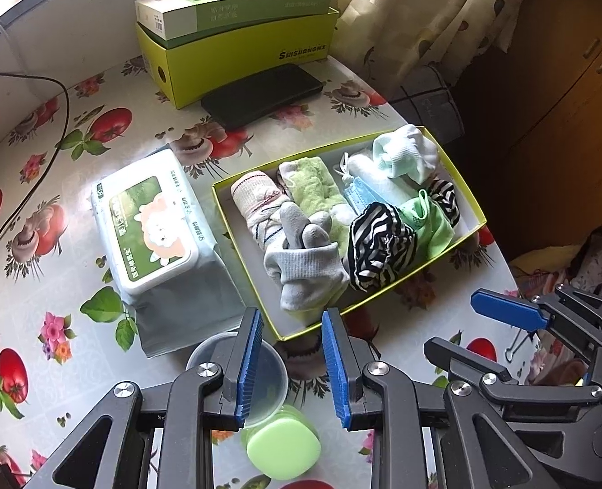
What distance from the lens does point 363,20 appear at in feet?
1.12

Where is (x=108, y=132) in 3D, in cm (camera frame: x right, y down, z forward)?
(-25.7, -15.2, 28.5)

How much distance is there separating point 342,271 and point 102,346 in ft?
0.77

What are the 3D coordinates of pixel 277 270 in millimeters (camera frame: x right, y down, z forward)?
(-18, 20, 208)

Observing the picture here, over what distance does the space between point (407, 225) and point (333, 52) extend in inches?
14.58

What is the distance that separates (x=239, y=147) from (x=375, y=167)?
0.513ft

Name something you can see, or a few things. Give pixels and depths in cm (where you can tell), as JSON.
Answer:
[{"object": "black-and-white striped cloth", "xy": [380, 240], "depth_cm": 23.1}, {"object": "black phone", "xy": [261, 93], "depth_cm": 33.2}, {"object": "wipes pack", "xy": [150, 228], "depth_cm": 18.6}, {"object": "shallow yellow-green box", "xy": [380, 293]}, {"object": "grey sock", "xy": [303, 268], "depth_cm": 20.2}, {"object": "green round case", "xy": [284, 449], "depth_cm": 15.4}]

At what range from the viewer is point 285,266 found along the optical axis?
0.20 m

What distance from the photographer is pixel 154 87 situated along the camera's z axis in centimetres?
32.4

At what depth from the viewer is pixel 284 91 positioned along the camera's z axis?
33.9cm

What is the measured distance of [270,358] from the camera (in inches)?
7.00

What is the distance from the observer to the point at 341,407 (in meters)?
0.07

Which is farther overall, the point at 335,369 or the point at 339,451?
the point at 339,451

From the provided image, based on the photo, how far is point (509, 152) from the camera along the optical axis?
0.72 metres

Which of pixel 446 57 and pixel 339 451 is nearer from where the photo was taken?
pixel 339 451

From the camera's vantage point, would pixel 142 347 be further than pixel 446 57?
No

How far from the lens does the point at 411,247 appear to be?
25.2 centimetres

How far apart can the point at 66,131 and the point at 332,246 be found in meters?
0.41
